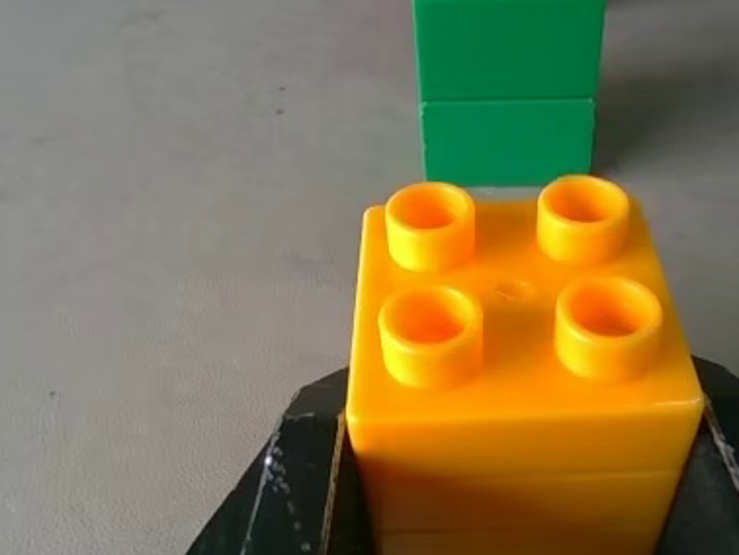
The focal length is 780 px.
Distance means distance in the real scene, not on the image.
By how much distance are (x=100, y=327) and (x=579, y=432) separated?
0.096 meters

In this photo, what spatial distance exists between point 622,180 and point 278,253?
69 mm

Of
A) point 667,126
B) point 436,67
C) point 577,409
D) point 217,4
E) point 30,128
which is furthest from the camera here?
point 217,4

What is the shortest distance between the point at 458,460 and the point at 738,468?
0.96 inches

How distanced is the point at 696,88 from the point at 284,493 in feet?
0.475

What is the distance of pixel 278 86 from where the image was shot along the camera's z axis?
0.193m

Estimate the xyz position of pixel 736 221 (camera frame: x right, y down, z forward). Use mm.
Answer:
(68, -10, 138)

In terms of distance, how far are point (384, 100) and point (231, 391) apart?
0.287 feet

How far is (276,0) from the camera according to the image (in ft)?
0.741

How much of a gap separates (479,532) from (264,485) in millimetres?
24

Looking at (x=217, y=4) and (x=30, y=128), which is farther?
(x=217, y=4)

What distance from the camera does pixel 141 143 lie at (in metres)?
0.181

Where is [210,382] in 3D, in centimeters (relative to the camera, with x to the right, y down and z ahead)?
(-2.5, 1.7, 12.4)

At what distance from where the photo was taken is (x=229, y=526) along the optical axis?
2.70 inches

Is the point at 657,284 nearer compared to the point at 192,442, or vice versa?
the point at 657,284

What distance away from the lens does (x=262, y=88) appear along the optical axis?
0.632 ft

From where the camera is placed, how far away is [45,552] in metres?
0.106

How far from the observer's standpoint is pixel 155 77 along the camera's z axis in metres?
0.202

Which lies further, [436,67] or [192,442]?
[436,67]

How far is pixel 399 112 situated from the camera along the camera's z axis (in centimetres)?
17.7

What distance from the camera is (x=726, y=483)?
0.203 ft

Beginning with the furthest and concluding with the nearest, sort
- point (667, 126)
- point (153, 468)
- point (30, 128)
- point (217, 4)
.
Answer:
1. point (217, 4)
2. point (30, 128)
3. point (667, 126)
4. point (153, 468)

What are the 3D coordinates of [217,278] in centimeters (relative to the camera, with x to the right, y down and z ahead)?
(-2.7, 0.0, 14.3)
